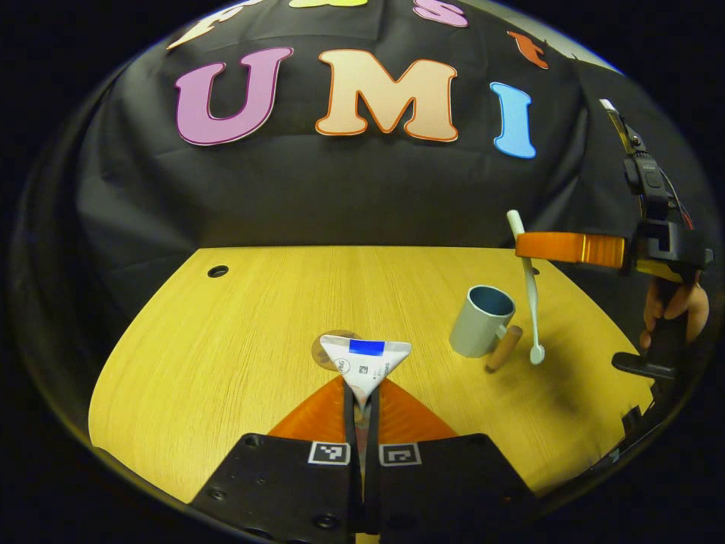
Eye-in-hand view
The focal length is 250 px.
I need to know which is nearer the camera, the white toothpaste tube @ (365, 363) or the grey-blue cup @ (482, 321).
white toothpaste tube
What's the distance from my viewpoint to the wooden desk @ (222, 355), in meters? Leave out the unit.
0.293
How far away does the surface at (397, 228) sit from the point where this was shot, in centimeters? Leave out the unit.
63.5
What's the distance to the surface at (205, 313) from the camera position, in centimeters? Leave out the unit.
36.9
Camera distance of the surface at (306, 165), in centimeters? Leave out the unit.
49.1
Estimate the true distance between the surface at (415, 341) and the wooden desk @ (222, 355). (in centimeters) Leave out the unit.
29.9
